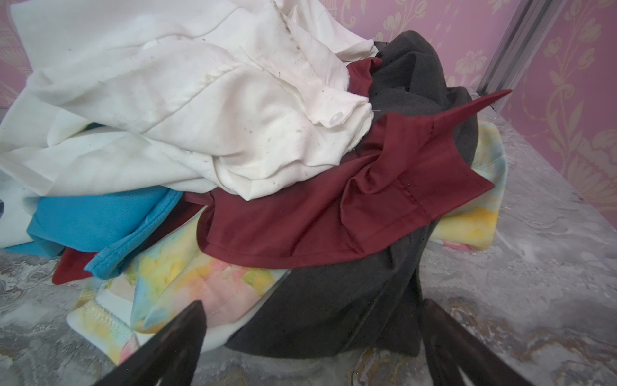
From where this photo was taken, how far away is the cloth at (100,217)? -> about 15.6 cm
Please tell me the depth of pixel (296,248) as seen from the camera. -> about 14.7 cm
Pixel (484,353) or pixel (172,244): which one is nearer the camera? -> pixel (484,353)
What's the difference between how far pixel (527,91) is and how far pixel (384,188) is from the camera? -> about 18.6 cm
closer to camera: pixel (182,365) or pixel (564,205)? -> pixel (182,365)
